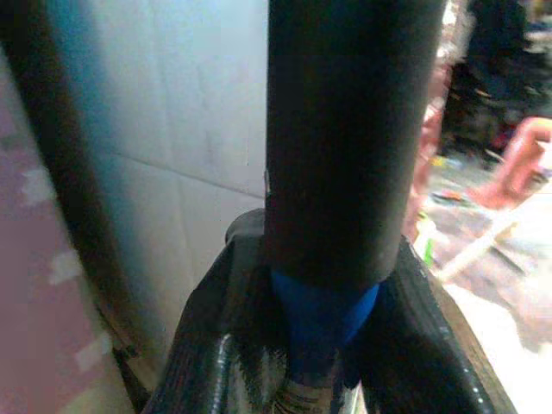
Query: Guess how far the spot at (368, 310) is from the lens.
Result: Approximately 2.5 inches.
Query: Depth of the spot at (323, 401) from the viewer?
Result: Roughly 2.9 inches from the viewpoint.
Query: the depth at the spot at (288, 399)?
Result: I'd say 2.9 inches.
Query: need distance the spot at (162, 119) to the spot at (368, 310)
Result: Just about 12.7 inches.
Query: What's the depth of the spot at (162, 119) in this frame?
Result: 13.5 inches or so.
Query: Report the depth value at the spot at (291, 400).
Result: Depth: 2.9 inches.
